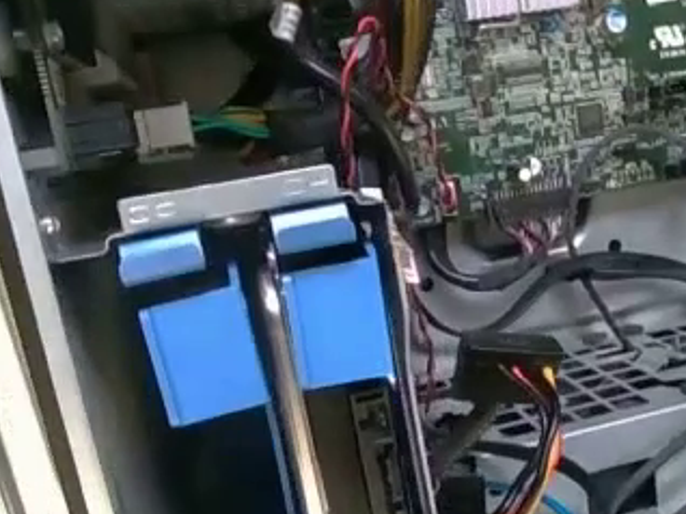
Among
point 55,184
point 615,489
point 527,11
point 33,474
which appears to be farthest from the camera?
point 33,474

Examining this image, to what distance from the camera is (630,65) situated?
33.0 cm

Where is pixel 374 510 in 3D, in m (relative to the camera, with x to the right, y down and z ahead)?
(0.007, 0.060, 0.198)

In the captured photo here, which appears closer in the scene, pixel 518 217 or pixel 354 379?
pixel 354 379

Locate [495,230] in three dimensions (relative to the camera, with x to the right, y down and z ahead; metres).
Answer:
(0.060, -0.010, 0.333)

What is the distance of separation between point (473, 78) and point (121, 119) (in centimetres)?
16.6

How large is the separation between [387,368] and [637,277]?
0.19 m

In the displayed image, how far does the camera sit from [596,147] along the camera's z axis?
325 mm

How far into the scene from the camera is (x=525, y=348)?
0.628 ft

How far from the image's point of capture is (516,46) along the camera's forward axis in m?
0.32

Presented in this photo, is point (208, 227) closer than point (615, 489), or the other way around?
point (208, 227)

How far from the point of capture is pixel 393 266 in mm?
188

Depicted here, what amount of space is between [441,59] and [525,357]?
16.1 cm

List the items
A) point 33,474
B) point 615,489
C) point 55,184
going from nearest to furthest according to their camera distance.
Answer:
point 55,184 → point 615,489 → point 33,474

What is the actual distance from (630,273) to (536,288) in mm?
40

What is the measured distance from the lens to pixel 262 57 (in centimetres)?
31.0

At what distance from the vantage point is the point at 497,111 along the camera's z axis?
0.32 metres

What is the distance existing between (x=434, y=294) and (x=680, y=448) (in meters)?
0.12

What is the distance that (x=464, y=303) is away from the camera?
0.34m

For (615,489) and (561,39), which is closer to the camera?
(615,489)

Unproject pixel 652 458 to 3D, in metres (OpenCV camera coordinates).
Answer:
(0.098, 0.064, 0.259)

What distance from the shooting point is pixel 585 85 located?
32.8cm

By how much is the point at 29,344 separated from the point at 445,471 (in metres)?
0.11
